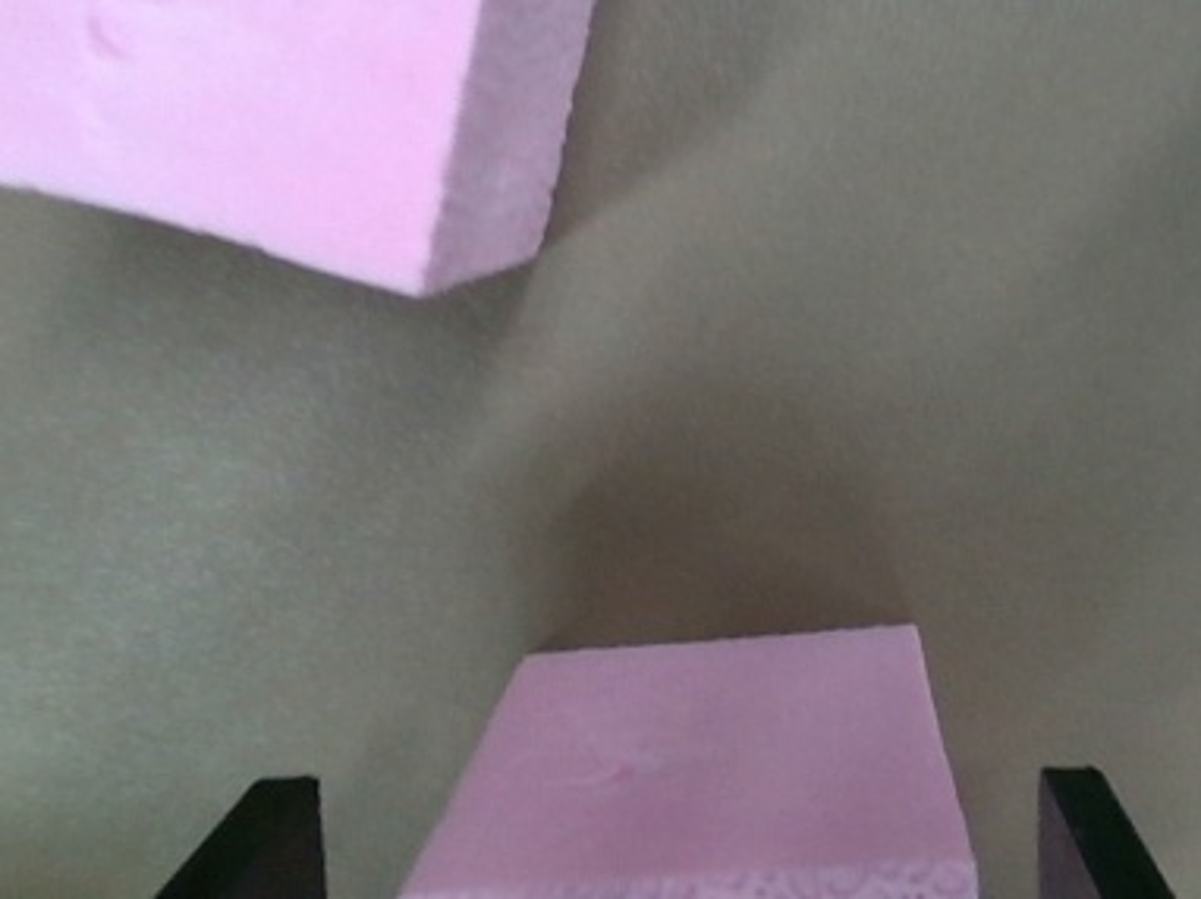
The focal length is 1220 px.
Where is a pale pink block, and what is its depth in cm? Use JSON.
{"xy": [696, 881], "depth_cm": 12.1}
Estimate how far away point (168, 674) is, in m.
0.18
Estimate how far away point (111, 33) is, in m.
0.11
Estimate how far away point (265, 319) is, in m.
0.18
